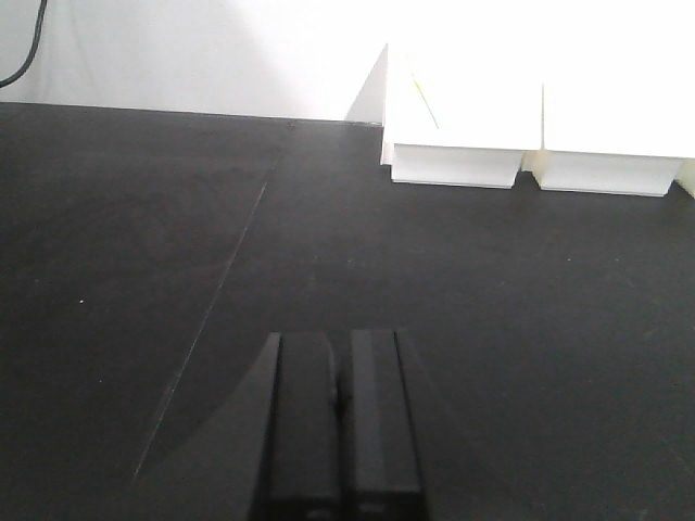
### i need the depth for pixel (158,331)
Roughly 14.4 inches

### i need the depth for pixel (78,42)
Roughly 29.3 inches

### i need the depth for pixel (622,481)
Roughly 11.0 inches

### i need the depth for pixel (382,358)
Roughly 4.0 inches

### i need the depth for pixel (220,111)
Roughly 30.7 inches

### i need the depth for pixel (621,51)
Roughly 27.4 inches

